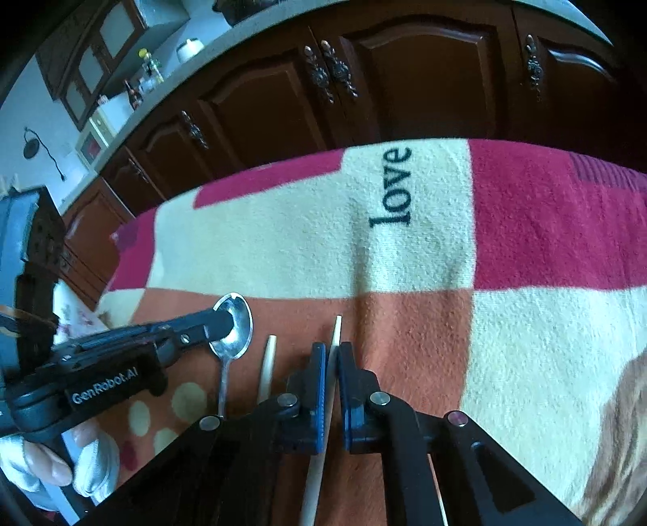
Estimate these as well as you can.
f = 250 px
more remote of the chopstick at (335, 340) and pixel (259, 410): chopstick at (335, 340)
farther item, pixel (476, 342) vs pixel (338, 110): pixel (338, 110)
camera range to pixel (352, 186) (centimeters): 15
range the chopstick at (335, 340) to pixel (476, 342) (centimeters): 7
